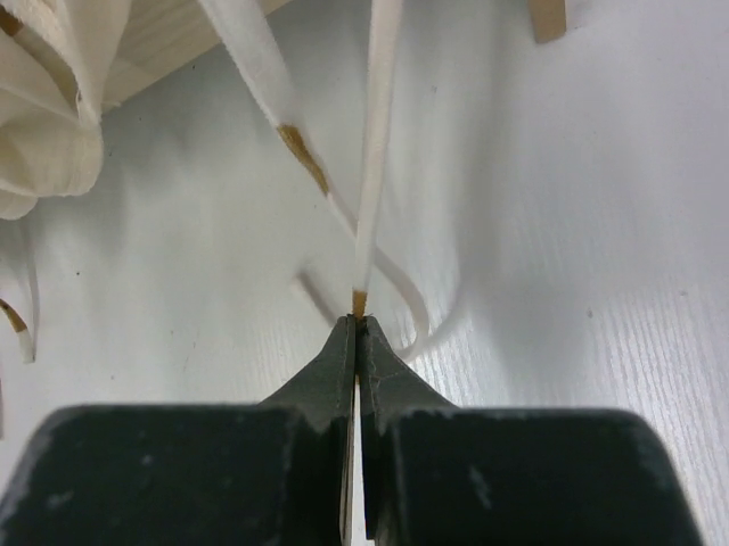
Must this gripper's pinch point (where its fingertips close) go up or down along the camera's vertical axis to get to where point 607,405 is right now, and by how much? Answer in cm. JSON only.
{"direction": "down", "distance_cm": 3.4}

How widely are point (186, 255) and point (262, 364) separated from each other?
8.5 centimetres

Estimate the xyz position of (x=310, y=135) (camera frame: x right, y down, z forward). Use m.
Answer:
(-0.028, -0.071, 0.229)

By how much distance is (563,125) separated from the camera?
6.97 inches

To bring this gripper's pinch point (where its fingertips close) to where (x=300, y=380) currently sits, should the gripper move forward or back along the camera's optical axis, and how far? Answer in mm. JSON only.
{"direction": "back", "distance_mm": 58}

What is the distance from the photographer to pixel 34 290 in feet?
1.136

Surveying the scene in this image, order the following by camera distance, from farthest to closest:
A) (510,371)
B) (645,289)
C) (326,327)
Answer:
1. (326,327)
2. (510,371)
3. (645,289)

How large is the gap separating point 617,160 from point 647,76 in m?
0.032

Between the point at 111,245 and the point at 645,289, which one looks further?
the point at 111,245

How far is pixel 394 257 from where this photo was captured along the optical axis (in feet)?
0.690

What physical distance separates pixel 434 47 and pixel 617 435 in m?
0.203

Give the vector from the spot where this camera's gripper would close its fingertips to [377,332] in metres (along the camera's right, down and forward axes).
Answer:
(0.006, 0.000, -0.022)

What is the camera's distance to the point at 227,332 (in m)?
0.258

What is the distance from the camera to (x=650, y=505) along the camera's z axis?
0.030 metres

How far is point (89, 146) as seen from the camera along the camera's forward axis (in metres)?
0.194

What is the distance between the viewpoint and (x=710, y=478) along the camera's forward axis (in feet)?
0.517

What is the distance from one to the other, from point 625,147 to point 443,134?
2.86 inches

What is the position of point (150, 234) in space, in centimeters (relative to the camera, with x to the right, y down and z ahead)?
(-13.8, -2.6, 28.5)

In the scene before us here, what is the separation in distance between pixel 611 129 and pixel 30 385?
0.431 m

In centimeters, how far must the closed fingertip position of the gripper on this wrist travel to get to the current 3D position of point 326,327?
8.1

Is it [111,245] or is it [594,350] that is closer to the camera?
[594,350]

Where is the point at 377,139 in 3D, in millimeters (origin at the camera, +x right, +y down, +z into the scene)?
(6, -64, 209)

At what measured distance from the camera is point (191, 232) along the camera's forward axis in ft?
0.881

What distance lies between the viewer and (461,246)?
196mm

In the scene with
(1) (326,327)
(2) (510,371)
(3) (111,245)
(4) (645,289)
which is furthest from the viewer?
(3) (111,245)

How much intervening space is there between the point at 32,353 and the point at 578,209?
15.73 inches
